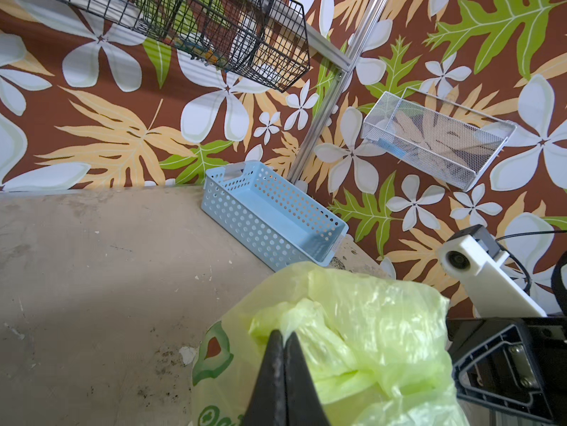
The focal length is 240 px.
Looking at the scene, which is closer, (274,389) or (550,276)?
(274,389)

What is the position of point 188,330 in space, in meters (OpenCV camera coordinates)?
(-0.126, 0.146, 0.317)

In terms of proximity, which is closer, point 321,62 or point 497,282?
point 497,282

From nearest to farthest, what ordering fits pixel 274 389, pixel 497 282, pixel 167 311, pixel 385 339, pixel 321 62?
pixel 274 389, pixel 385 339, pixel 497 282, pixel 167 311, pixel 321 62

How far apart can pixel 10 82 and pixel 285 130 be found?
57.7 centimetres

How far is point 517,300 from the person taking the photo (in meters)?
0.214

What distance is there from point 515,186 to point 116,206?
0.819 meters

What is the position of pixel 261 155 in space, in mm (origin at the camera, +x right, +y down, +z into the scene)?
(-69, -167, 741)

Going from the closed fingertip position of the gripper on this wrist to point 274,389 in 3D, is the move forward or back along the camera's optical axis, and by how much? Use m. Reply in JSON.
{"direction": "back", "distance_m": 0.030}

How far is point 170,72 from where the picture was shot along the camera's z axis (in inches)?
16.91

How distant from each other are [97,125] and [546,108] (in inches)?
33.83

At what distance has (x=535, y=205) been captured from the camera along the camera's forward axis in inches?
20.14

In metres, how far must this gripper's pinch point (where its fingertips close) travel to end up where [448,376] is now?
0.074

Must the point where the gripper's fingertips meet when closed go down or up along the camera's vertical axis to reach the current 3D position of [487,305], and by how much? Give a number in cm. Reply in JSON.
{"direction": "down", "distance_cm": 3.4}

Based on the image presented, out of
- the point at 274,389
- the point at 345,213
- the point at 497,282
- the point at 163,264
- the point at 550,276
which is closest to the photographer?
the point at 274,389

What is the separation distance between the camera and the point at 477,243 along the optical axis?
0.225 m

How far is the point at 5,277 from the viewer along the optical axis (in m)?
0.272

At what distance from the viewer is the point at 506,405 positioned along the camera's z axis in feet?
0.602

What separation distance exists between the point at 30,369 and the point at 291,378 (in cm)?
30.5

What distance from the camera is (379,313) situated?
0.106m

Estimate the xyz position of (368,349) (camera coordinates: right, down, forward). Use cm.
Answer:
(3.5, 5.2, 9.8)

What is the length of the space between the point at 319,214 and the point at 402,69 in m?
0.440

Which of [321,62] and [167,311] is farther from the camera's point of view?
[321,62]

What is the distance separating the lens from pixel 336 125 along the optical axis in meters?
0.796

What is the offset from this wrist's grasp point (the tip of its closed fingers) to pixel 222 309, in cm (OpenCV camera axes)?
(-9.2, 8.7, 26.7)

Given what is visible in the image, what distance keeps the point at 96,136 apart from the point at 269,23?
0.390m

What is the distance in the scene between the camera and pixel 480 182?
0.568 metres
